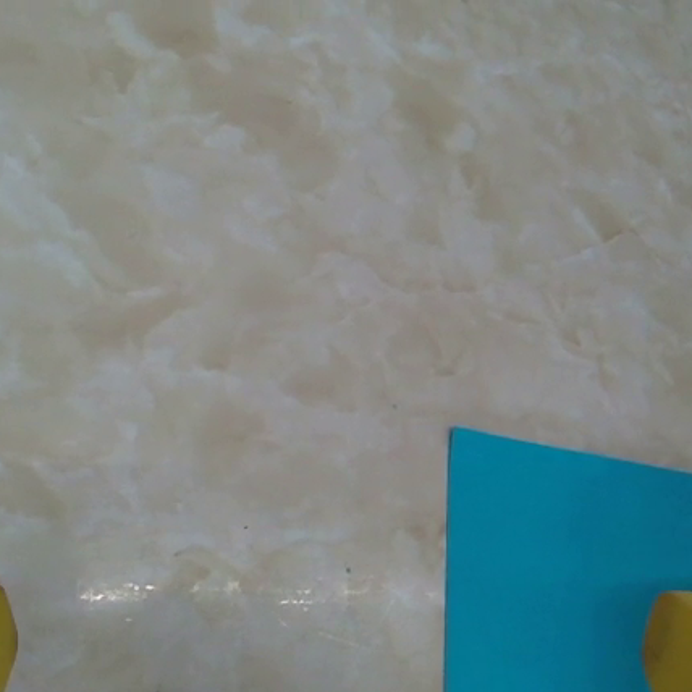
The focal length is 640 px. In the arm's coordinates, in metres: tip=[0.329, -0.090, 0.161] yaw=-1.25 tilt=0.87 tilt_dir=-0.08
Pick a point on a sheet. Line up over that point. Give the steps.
Sheet: pixel (578, 610)
Spot straight below the gripper: (147, 608)
Offset right in the image ≈ 0.196 m
Offset up in the image ≈ 0.000 m
Image right, in the arm's axes = (cos(yaw), sin(yaw)) = (cos(-1.25), sin(-1.25)) = (0.315, -0.949)
Image up, in the arm's axes = (-sin(yaw), cos(yaw)) = (0.949, 0.315)
Move = offset right × image right + offset up × image up = 0.196 × (0.315, -0.949) + 0.000 × (0.949, 0.315) = (0.062, -0.186) m
New position = tip + move = (0.329, -0.090) + (0.062, -0.186) = (0.391, -0.276) m
Length of the move = √(0.062² + (-0.186)²) = 0.196 m
Lined up before moving (within 0.02 m)? 0.196 ≥ 0.02, so no
